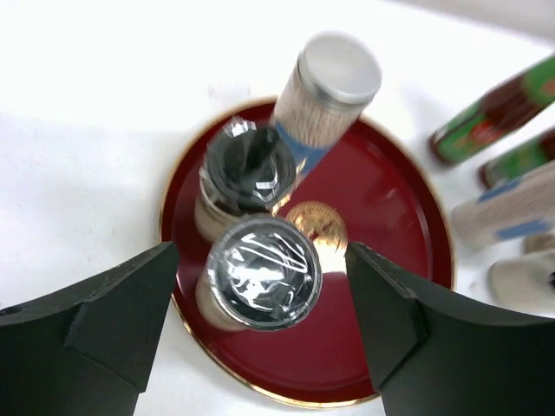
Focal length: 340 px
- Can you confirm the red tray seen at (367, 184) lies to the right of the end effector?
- yep
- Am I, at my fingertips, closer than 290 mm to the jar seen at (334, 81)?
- yep
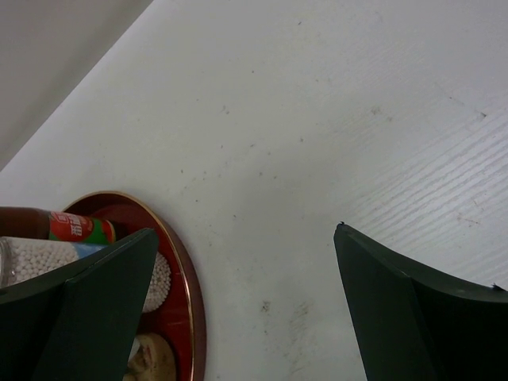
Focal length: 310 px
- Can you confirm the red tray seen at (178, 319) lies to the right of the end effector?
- nope
